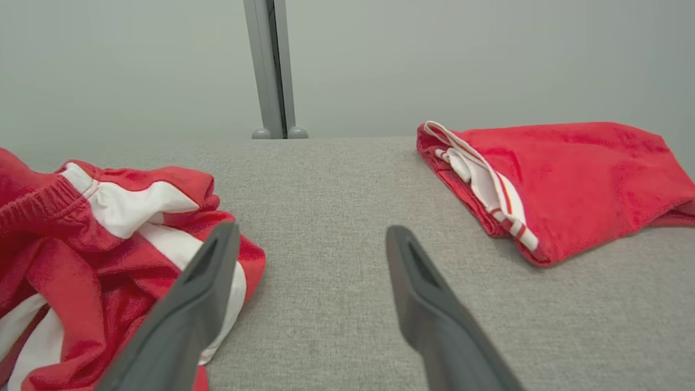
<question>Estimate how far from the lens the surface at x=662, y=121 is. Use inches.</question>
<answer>27.2 inches.</answer>
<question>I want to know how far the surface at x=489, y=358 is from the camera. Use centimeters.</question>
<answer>6.9 centimeters.</answer>
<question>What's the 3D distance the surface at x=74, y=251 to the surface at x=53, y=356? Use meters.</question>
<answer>0.053 meters.</answer>
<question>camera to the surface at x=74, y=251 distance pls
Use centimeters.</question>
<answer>17.8 centimeters.</answer>
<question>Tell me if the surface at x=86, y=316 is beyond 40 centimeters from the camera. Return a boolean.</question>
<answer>False</answer>
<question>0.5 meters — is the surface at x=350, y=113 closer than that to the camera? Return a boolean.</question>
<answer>False</answer>
